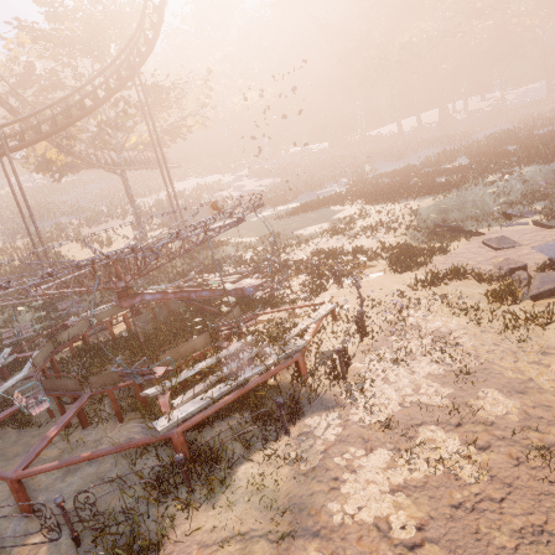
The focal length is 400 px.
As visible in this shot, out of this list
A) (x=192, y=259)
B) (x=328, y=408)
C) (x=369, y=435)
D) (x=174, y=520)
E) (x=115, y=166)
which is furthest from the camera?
(x=115, y=166)

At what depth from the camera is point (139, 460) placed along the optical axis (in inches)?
306

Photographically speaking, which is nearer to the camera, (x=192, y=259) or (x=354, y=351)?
(x=354, y=351)

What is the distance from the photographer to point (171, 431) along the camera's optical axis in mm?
7252

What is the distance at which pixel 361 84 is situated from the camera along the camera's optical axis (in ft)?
185

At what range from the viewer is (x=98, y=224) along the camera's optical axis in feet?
130

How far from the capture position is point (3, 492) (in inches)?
313

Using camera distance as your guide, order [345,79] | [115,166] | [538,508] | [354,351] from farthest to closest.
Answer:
[345,79] > [115,166] > [354,351] > [538,508]

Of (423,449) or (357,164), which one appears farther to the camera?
(357,164)

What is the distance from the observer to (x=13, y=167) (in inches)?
673

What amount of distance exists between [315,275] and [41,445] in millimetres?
11378

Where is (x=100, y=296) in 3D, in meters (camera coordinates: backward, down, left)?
(-21.98, 1.09, 10.29)

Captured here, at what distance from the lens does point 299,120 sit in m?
67.6

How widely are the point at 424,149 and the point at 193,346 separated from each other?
52.9 meters

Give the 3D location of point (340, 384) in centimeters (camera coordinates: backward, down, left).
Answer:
(-868, 225, -126)

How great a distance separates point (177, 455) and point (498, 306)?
29.5 feet

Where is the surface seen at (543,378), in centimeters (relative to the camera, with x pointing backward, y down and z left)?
(-794, 182, -478)

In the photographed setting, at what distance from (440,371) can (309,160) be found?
5337 centimetres

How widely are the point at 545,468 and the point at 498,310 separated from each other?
224 inches

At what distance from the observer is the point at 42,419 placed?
1121 cm

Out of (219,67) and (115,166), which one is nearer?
(115,166)

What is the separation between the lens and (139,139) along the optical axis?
120ft

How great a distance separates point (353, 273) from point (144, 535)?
11.0 meters
